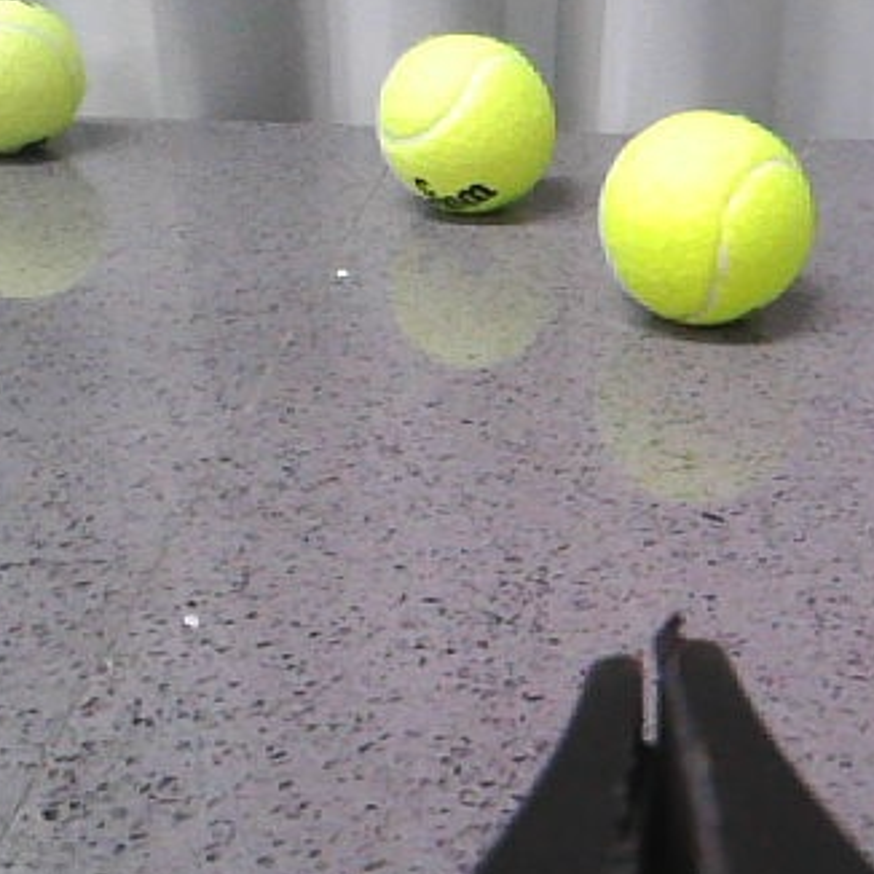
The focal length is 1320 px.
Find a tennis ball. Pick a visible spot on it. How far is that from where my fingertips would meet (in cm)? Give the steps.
Where the fingertips would meet: pixel (669, 749), depth: about 11.7 cm
Tennis ball: pixel (467, 108), depth: about 48.7 cm
Ahead = object depth - fingertip depth = 48.7 - 11.7 = 37.0 cm
Right of the fingertips: about -6.5 cm
Down from the fingertips: about -13.5 cm
Distance = sqrt(ahead^2 + right^2 + down^2) = sqrt(37.0^2 + (-6.5)^2 + (-13.5)^2) = 39.9 cm
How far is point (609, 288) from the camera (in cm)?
45.3
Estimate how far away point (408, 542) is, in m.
0.302
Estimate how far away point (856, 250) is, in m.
0.498
